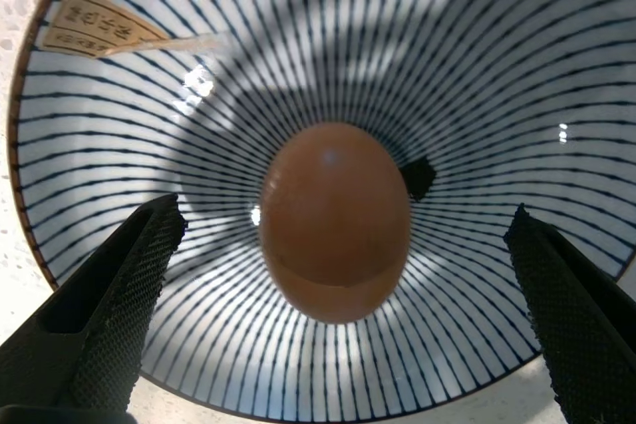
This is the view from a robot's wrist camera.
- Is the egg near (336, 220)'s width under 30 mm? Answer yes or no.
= no
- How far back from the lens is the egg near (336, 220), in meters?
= 0.108
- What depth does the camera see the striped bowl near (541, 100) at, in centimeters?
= 12.4
